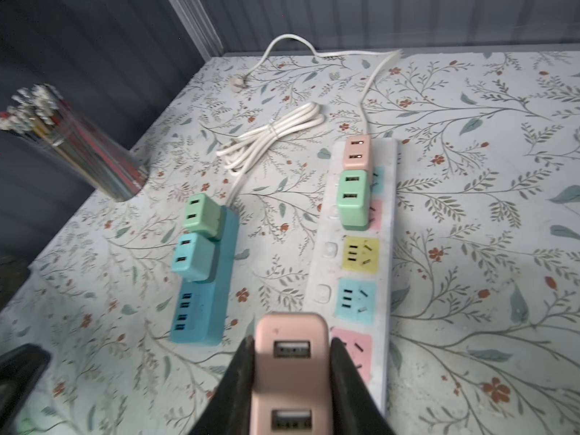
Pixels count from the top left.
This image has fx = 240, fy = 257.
The range from the camera to the spot at <62, 329> is 37.3cm.
Between the white strip @ <386, 226> and the spot at <137, 257>, the distance is 37.0cm.
The front-to-back separation from the spot at <386, 407> back to the spot at <137, 257> is 18.5cm.
The camera sees the spot at <572, 23> at a depth of 30.9cm.
The range from the camera to the white strip @ <386, 226> is 24.4cm.
The distance from the camera to the spot at <314, 183> comes out to 33.8cm.
The spot at <140, 407> sits 27.7cm from the camera.
